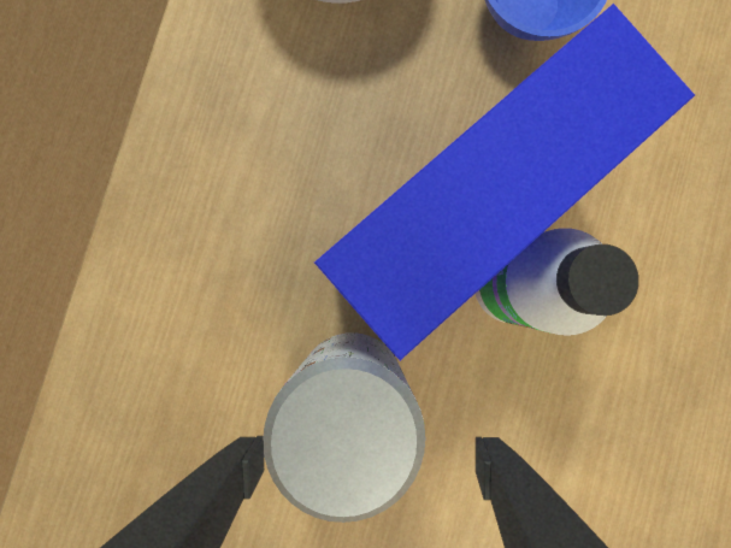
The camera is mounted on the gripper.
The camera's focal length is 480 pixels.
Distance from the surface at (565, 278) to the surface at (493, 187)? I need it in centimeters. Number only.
5.0
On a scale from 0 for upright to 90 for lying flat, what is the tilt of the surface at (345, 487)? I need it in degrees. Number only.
90
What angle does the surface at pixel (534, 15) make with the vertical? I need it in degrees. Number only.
90
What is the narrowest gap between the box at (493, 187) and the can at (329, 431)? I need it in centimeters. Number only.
0.6
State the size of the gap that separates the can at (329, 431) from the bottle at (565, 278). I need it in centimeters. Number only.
6.6
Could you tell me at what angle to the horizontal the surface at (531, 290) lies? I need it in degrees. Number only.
61
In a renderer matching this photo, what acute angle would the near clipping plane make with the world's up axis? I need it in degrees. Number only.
88
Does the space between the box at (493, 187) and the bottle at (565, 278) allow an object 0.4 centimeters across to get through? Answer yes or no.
Yes.
